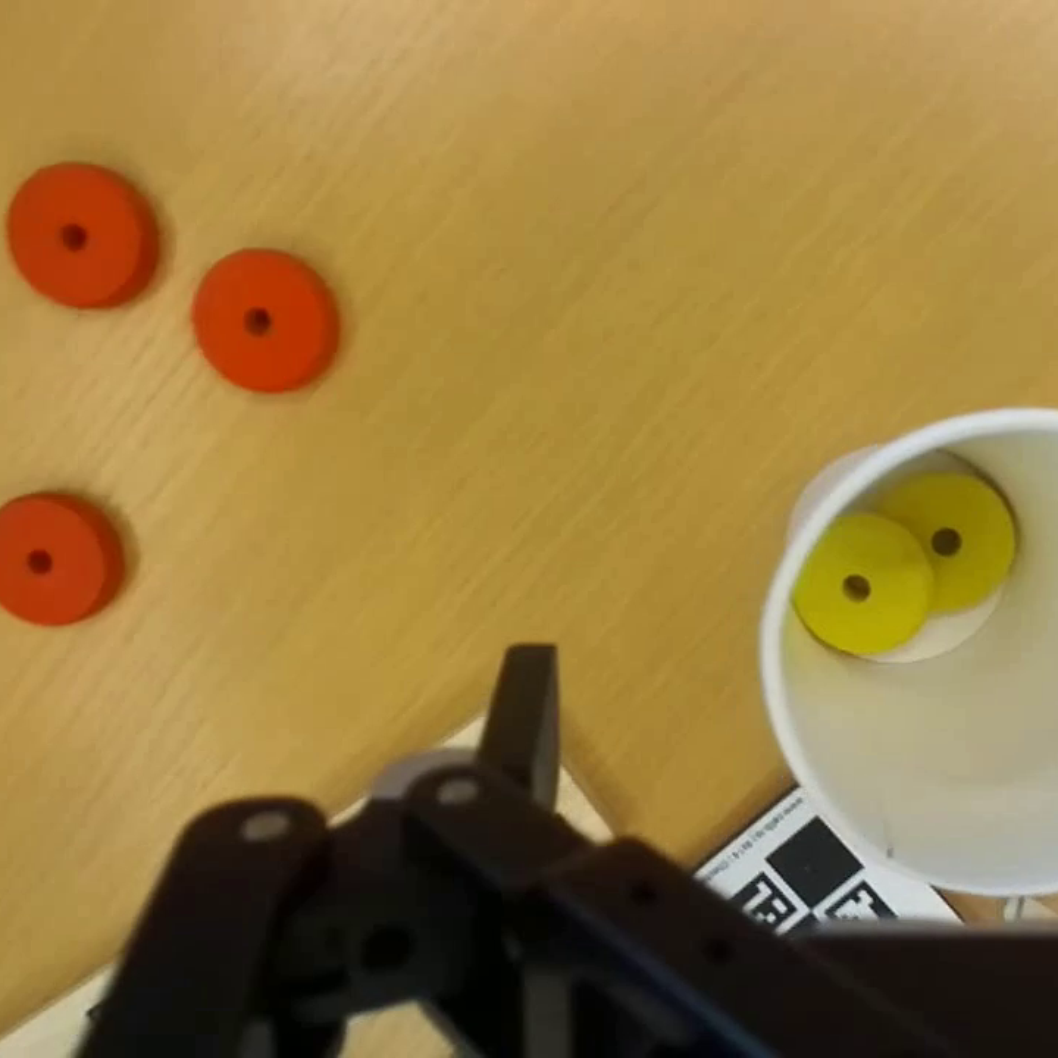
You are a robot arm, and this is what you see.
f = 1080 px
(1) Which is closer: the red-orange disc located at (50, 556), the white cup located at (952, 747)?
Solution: The white cup.
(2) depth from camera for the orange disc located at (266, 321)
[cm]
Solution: Roughly 28.6cm.
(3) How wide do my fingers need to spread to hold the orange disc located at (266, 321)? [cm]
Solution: Roughly 3.8cm.
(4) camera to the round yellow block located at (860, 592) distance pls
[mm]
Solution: Roughly 279mm.
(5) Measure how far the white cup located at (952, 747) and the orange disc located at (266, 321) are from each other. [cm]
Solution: Roughly 20.4cm.
